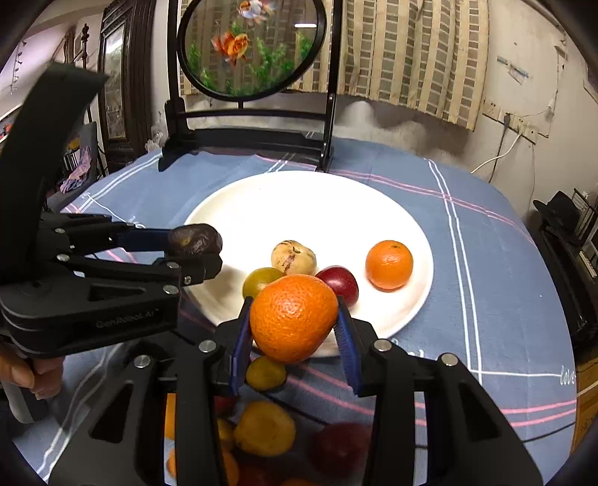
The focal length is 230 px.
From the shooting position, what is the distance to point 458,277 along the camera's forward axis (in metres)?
0.208

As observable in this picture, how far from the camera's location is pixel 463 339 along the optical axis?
15.5cm

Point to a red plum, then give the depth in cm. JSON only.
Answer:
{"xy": [338, 281], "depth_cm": 16.5}

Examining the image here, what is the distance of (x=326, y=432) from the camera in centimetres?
10.0

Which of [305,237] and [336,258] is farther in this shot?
[305,237]

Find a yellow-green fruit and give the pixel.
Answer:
[262, 280]

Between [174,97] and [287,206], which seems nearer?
[287,206]

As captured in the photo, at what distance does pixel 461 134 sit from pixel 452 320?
3.113 feet

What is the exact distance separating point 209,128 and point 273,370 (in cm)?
47.0

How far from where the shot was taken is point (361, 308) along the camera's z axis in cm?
18.8

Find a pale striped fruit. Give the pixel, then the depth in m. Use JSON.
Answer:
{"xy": [293, 257], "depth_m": 0.187}

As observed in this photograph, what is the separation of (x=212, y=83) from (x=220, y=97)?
3.9 cm

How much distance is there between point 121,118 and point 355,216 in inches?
65.39

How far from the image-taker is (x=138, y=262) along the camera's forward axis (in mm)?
216

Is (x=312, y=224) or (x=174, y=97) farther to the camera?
(x=174, y=97)

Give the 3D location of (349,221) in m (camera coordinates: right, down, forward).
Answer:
(0.065, -0.028, 0.275)

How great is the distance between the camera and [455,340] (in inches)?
6.17

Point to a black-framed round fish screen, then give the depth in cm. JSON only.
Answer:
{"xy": [250, 49], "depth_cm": 28.9}

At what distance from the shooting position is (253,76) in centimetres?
32.6

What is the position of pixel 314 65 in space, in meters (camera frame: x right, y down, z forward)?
(0.065, -0.651, 0.653)

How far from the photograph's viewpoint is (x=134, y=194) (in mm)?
332
